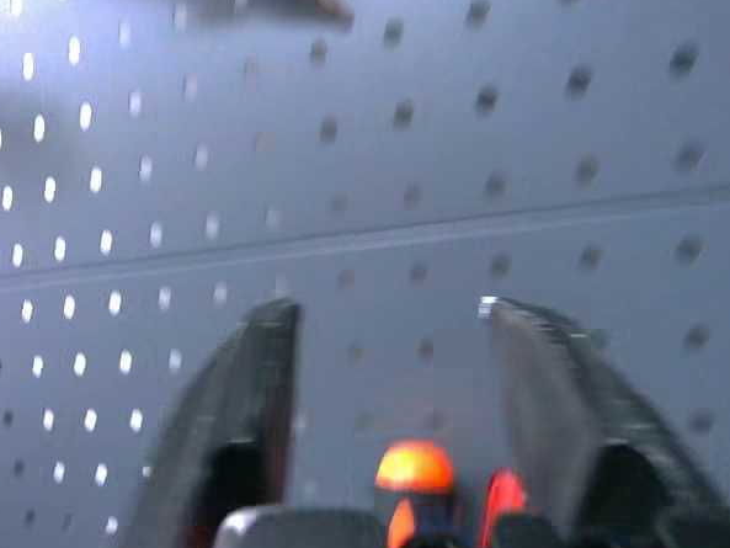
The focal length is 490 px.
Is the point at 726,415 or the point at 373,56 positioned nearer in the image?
the point at 726,415

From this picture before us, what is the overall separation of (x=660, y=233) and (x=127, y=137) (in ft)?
0.61

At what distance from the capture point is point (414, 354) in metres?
0.16

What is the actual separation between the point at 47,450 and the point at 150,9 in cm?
18.4

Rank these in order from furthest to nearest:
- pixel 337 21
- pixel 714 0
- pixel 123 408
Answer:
pixel 123 408
pixel 337 21
pixel 714 0

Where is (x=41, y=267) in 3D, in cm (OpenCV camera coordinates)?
(-13.6, -0.3, 19.9)

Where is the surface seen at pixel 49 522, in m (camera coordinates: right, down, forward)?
(-0.134, 0.106, 0.201)

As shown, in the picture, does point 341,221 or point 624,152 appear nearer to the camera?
point 624,152

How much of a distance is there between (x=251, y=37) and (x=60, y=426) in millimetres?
173

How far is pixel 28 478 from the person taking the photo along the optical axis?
0.20 meters

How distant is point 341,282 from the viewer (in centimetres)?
16.2

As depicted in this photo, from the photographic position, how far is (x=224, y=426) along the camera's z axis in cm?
6.4

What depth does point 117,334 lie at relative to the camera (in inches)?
7.41

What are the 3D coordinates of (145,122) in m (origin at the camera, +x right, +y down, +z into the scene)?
(-0.083, -0.058, 0.182)

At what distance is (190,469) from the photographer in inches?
2.35

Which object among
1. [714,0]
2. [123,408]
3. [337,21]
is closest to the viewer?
[714,0]

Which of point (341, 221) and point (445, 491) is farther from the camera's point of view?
point (341, 221)

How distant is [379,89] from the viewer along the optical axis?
156mm

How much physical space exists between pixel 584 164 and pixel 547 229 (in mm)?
21

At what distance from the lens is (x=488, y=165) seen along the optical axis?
146mm

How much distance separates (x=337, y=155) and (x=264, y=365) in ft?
0.34

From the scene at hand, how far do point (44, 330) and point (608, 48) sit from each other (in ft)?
0.76

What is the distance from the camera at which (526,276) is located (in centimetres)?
14.4
